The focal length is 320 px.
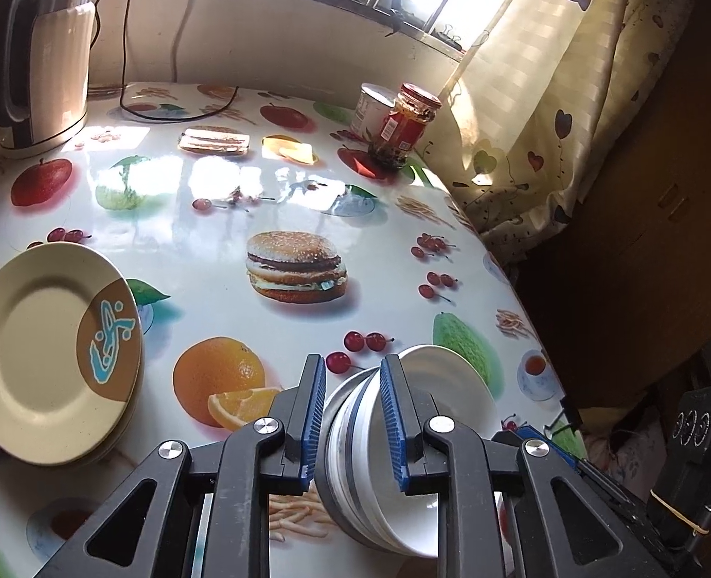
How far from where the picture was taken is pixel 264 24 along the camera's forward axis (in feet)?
1.33

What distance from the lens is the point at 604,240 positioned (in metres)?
0.77

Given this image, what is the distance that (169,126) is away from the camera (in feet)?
1.07

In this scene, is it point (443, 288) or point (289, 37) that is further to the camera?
point (289, 37)

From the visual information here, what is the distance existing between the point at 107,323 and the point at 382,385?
16.8cm

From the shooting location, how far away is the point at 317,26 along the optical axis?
43.7cm

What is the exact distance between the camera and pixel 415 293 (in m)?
0.33

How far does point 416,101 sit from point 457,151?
0.24 metres

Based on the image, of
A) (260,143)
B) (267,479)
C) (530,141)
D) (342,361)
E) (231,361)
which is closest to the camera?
(267,479)

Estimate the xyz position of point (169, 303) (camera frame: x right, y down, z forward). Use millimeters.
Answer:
(-139, 11, 206)

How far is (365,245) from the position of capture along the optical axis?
337mm

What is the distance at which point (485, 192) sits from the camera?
61.4cm

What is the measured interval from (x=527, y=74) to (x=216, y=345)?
2.136 ft

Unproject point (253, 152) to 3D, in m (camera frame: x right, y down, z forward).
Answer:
(-0.128, -0.171, 0.357)

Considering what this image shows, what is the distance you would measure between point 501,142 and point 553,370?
17.03 inches

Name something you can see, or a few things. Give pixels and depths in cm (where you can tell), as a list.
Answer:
- plates [43, 351]
- nested white bowls [378, 454]
- table [229, 196]: 29.6 cm

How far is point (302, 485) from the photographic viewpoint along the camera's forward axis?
65mm

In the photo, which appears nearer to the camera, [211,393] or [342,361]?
[211,393]
